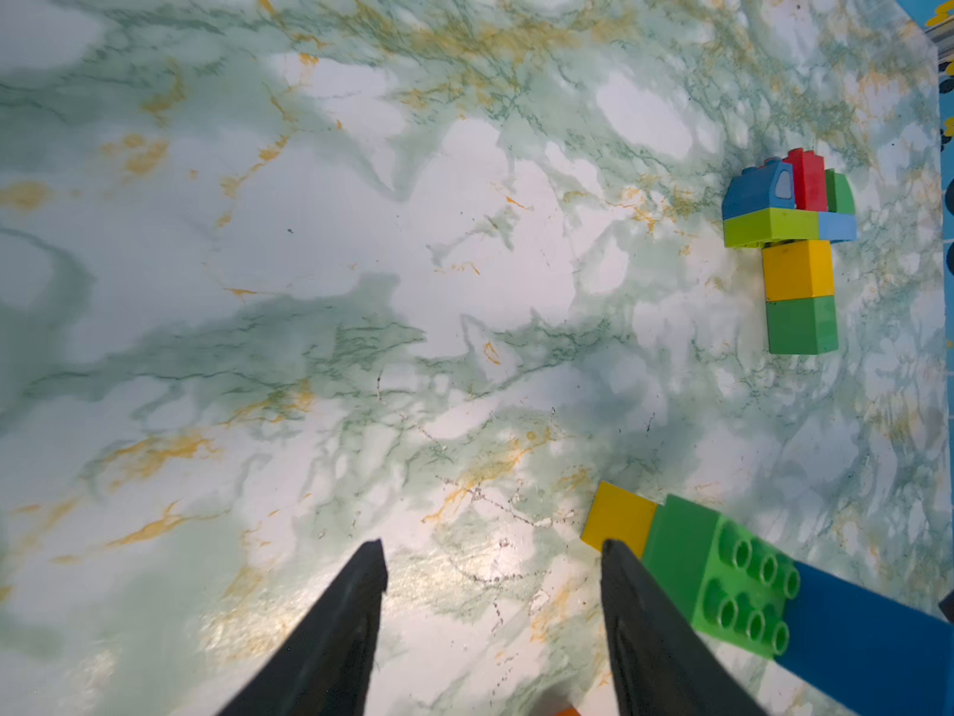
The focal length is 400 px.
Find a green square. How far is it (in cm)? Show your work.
Location: (802, 326)
Endpoints: (800, 299), (804, 354)
Span in pixels = √((804 - 800)² + (354 - 299)²) = 55 px
Real span ≈ 3.8 cm
Depth = focal length × real span / span in pixels = 400 × 3.8 / 55 = 27.6 cm
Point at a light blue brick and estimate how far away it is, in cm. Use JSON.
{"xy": [836, 227], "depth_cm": 30.4}
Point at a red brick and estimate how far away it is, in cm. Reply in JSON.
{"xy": [808, 179], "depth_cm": 28.5}
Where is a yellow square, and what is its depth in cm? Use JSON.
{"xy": [799, 269], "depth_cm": 29.0}
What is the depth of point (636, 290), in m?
0.244
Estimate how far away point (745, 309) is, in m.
0.298
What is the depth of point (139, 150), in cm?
13.4
